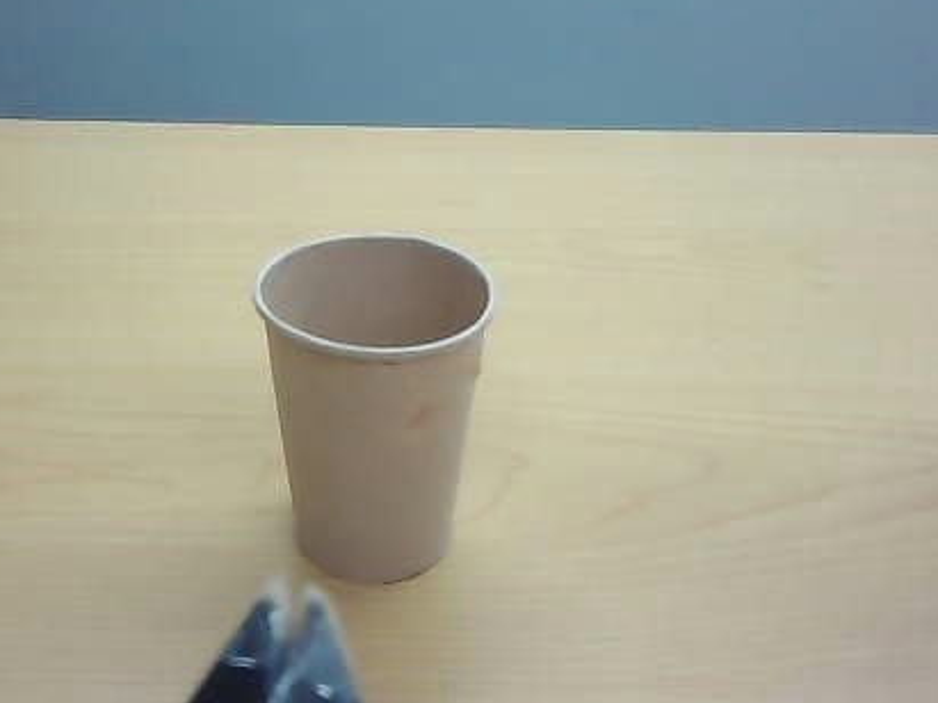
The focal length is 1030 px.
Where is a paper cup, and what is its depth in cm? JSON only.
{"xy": [370, 411], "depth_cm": 28.9}
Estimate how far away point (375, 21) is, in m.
0.699
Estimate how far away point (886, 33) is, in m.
0.696
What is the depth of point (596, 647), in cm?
30.7
